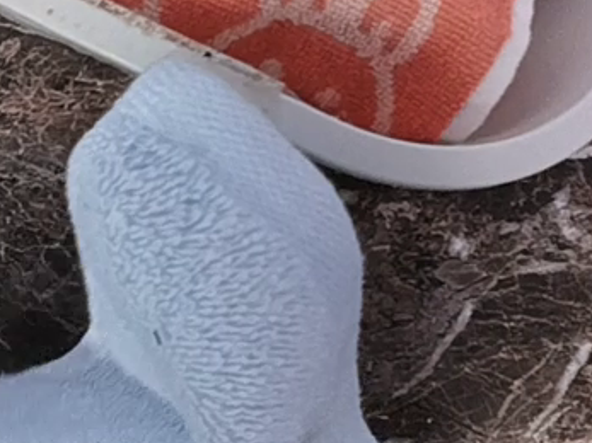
The surface at 287,239: less than 160 millimeters from camera?
A) Yes B) No
A)
Quick check: how far is the surface at 493,235 from the surface at 459,358?
A) 21 millimeters B) 93 millimeters C) 44 millimeters
C)
I'd like the distance from the camera to the surface at 410,225.
A) 83 millimeters B) 194 millimeters C) 55 millimeters D) 127 millimeters
B)
